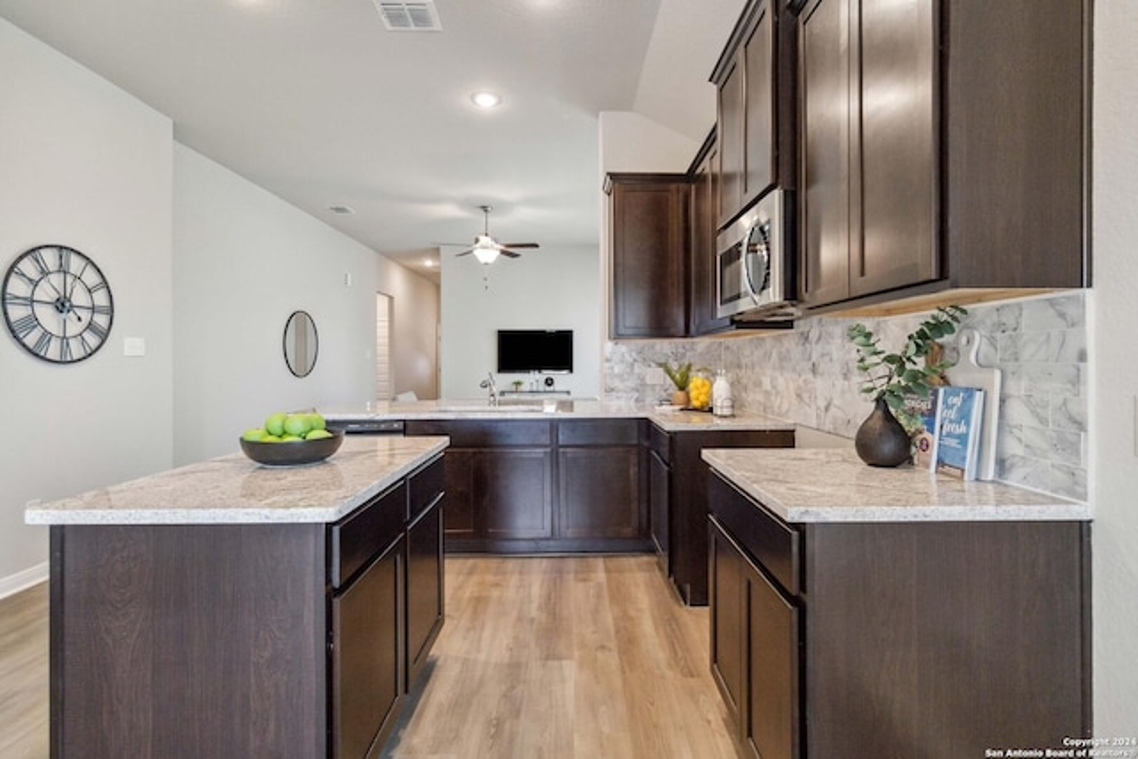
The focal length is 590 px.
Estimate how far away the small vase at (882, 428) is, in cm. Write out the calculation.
Opposite edges: (881, 397), (881, 467)
Actual size ≈ 19.7 cm
Size in pixels = 467 − 397 = 70 px
Distance from the camera = focal length × actual size / size in pixels = 590 × 19.7 / 70 = 166.0 cm
